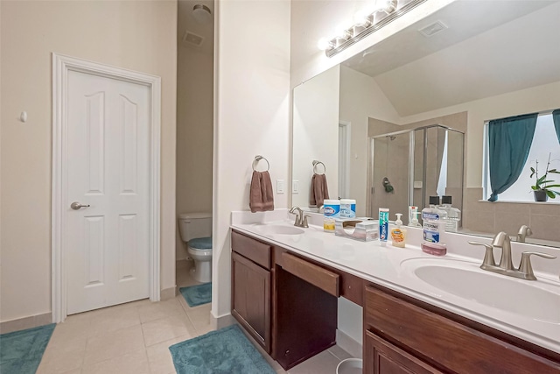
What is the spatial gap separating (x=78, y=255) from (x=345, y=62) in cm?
254

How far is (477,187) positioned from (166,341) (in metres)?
2.05

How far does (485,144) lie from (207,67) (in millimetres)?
3272

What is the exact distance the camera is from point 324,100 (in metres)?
1.91

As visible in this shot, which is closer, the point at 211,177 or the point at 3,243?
the point at 3,243

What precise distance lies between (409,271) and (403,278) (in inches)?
4.2

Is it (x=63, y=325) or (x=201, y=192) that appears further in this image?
(x=201, y=192)

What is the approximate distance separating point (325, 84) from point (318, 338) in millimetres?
1778

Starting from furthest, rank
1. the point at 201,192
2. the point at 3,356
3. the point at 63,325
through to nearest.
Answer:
the point at 201,192 → the point at 63,325 → the point at 3,356

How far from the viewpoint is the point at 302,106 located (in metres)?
2.07

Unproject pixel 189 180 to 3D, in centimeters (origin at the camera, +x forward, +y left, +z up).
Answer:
(325, 119, 8)

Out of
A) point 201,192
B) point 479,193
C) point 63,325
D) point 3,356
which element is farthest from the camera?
point 201,192

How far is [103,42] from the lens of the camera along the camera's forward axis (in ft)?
6.71

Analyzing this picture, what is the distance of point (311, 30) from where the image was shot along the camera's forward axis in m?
1.97

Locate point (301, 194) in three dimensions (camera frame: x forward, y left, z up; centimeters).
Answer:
(207, -18, -6)

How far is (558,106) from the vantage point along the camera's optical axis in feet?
2.93

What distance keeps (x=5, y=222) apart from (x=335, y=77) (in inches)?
100

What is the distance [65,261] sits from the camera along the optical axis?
1941 mm

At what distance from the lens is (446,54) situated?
1229 millimetres

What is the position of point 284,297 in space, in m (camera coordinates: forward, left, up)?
(1.45, -0.03, -0.64)

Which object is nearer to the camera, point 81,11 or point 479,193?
point 479,193

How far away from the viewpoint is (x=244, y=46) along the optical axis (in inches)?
76.1

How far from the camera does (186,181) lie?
323cm
